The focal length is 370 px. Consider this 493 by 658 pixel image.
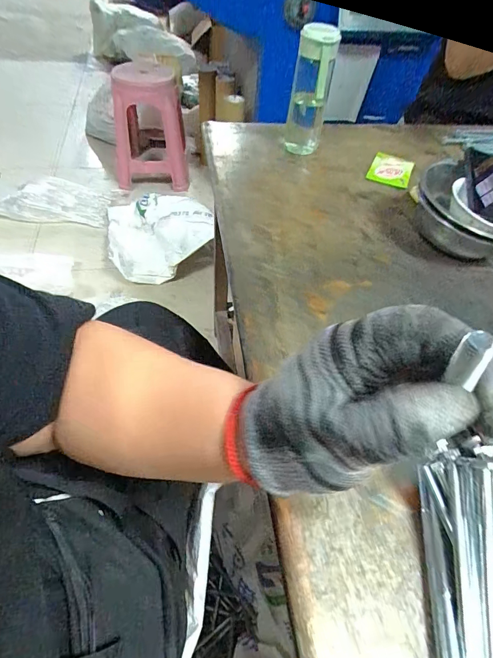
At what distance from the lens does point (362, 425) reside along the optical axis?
0.470 feet

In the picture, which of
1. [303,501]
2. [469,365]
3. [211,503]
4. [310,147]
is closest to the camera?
[469,365]

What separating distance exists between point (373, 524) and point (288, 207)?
48.3 centimetres

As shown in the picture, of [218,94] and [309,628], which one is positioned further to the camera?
[218,94]

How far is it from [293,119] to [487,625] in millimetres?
792

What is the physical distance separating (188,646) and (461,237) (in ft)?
2.081

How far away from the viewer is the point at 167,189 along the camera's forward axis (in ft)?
6.182

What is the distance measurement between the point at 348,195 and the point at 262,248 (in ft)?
0.769

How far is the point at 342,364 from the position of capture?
0.159 m

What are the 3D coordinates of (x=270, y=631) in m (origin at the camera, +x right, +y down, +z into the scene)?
(0.033, 0.413, 0.503)

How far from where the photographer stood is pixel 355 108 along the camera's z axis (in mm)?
1601

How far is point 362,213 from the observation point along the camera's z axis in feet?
2.069

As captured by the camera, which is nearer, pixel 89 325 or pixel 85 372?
pixel 85 372

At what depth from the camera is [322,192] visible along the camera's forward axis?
25.91 inches

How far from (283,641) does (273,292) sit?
0.468 m

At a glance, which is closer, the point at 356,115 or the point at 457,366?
the point at 457,366

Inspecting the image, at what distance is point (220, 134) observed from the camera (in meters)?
0.805

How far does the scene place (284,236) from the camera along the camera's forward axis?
0.580m

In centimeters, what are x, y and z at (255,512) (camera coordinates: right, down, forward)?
(1.6, 30.7, 61.7)

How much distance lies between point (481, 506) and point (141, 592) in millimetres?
314

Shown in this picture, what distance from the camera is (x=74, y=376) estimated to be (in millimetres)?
267

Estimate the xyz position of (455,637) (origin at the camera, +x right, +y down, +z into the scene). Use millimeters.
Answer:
(157, 232, 277)

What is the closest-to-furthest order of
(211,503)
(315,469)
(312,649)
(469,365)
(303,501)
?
(469,365)
(315,469)
(312,649)
(303,501)
(211,503)
